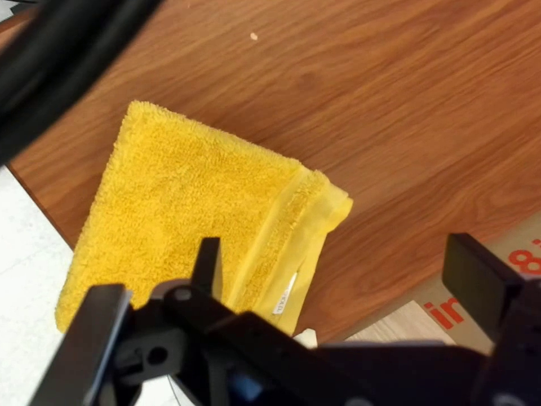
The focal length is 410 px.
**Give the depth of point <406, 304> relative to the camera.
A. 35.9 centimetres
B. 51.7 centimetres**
A

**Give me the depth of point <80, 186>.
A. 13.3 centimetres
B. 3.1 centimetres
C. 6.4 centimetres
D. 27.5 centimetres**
D

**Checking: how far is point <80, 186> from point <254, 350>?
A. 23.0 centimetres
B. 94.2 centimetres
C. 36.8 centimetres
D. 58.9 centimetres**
A

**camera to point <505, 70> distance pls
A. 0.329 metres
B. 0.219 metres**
A

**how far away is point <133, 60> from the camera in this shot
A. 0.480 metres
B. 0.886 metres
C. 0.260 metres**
C

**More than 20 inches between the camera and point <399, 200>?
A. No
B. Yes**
A

